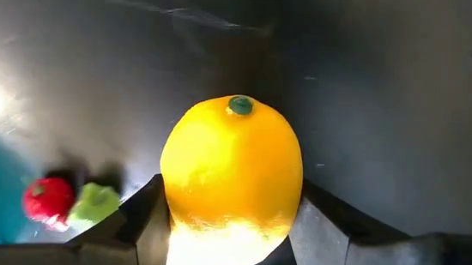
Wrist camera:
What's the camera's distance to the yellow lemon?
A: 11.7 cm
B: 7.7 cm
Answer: B
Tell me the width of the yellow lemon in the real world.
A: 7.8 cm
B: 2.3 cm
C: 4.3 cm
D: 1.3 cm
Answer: C
